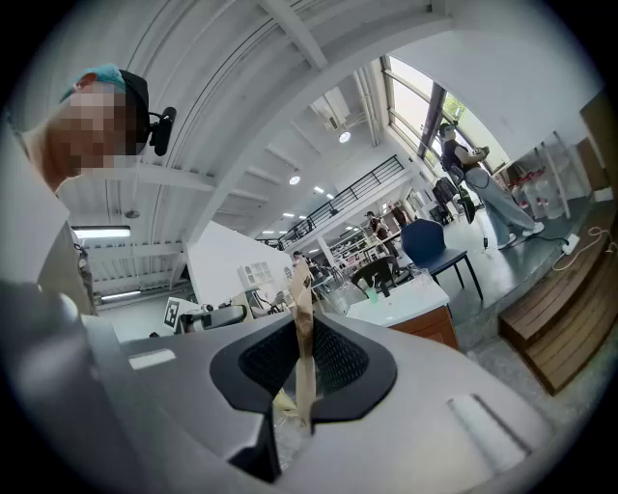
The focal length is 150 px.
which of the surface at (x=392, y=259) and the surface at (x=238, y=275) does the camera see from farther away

the surface at (x=238, y=275)

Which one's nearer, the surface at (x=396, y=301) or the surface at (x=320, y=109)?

the surface at (x=396, y=301)

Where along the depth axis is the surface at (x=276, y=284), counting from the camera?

15.7 ft

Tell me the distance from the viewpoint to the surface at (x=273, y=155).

19.2 ft

